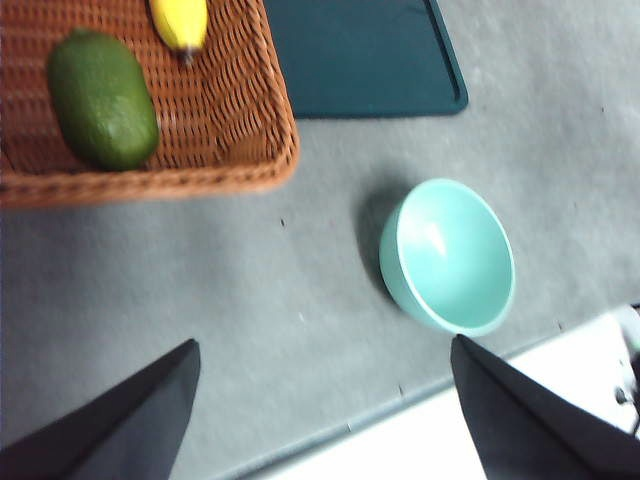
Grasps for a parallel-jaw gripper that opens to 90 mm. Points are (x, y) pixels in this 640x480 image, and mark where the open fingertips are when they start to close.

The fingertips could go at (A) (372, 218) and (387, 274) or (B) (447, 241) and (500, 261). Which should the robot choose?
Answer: B

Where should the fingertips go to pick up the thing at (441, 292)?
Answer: [[412, 167], [415, 234]]

